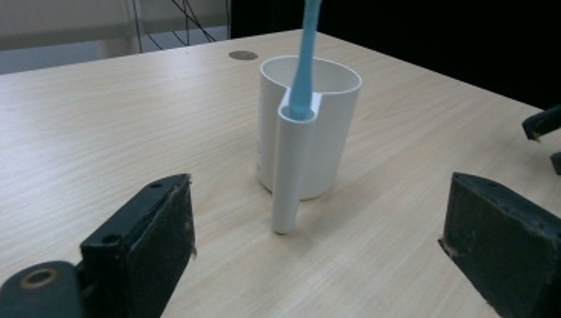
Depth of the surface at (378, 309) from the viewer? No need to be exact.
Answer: 20 cm
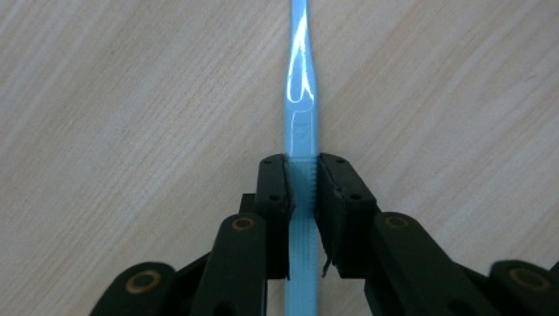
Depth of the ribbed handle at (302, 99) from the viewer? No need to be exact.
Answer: 10 cm
